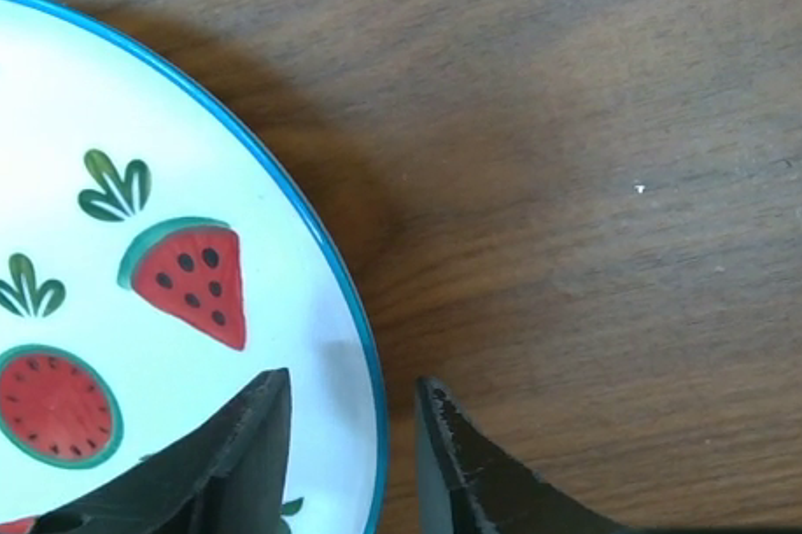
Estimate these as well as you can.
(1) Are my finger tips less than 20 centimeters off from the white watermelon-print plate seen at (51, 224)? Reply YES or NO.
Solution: YES
